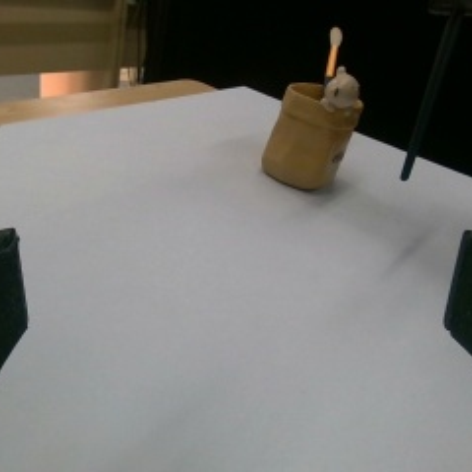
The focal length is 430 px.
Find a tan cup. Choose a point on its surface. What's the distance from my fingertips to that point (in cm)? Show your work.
Where the fingertips would meet: pixel (226, 264), depth ≈ 11.4 cm
Tan cup: pixel (311, 134), depth ≈ 36.4 cm
Ahead = object depth - fingertip depth = 36.4 - 11.4 = 25.0 cm
Right of the fingertips ≈ 9.4 cm
Down from the fingertips ≈ -9.4 cm
Straight-line distance = √(ahead² + right² + down²) = √(25.0² + 9.4² + (-9.4)²) = 28.3 cm
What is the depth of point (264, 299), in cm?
25.6
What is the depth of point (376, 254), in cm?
32.3
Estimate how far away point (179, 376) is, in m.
0.199
